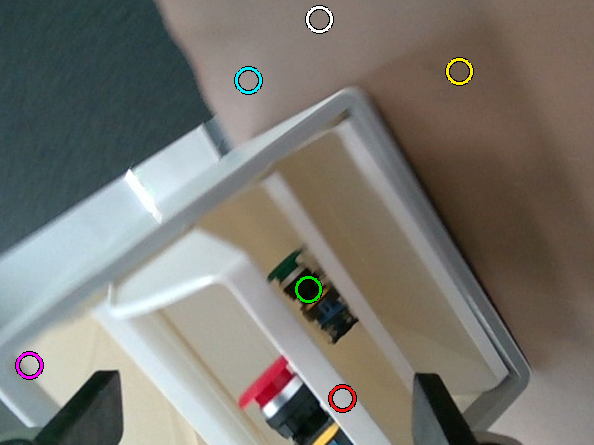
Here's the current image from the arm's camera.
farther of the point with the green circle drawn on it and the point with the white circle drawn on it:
The point with the green circle drawn on it.
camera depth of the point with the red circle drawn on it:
24.6 cm.
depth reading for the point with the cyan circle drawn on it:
54.0 cm.
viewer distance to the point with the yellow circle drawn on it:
25.5 cm.
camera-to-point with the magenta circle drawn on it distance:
30.3 cm.
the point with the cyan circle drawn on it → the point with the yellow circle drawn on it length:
32.6 cm.
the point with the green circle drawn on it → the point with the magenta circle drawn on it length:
20.3 cm.
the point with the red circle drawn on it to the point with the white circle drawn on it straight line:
24.7 cm.
